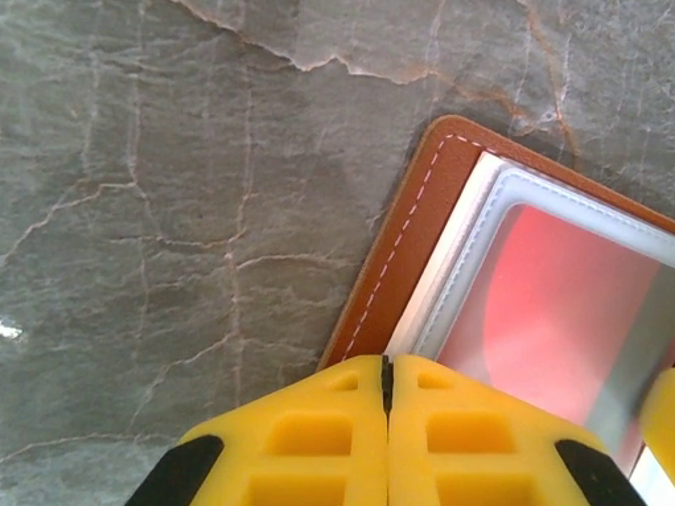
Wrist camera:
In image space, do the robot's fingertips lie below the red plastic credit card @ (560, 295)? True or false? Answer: true
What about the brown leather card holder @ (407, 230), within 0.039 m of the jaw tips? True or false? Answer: true
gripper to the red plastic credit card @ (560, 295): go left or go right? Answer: right
